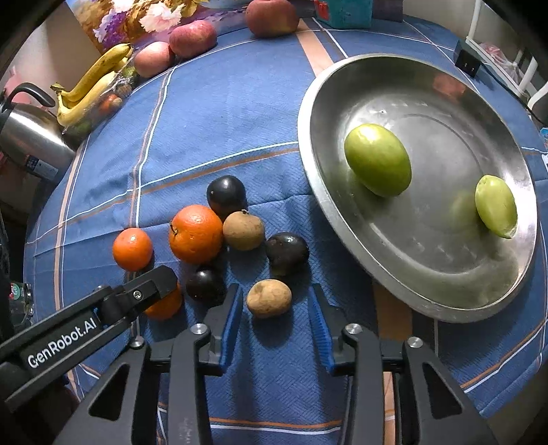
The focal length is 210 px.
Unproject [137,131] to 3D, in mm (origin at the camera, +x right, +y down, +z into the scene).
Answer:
(-175, -121, 214)

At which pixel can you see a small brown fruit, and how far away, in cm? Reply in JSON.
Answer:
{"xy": [269, 297], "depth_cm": 11.1}

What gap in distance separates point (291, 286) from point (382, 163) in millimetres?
93

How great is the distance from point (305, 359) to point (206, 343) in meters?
0.078

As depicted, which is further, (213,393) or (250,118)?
(250,118)

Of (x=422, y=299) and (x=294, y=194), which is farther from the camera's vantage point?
(x=294, y=194)

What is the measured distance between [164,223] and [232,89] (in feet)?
0.506

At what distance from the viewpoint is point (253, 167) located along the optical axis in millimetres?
159

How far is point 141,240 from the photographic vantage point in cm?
14.2

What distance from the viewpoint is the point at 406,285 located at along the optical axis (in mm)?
88

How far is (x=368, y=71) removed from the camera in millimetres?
143

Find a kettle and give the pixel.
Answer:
(30,136)

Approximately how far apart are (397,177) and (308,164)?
0.174ft

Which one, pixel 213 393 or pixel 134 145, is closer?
pixel 213 393

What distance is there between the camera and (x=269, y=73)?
0.189 metres

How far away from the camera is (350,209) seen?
127 millimetres

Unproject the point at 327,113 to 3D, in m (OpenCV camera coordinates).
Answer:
(0.040, -0.083, 0.141)

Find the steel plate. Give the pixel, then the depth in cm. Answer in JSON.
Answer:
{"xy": [343, 219], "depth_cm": 10.4}

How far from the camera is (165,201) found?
0.553 ft

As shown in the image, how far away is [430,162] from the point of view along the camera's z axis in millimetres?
133

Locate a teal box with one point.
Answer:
(343,12)
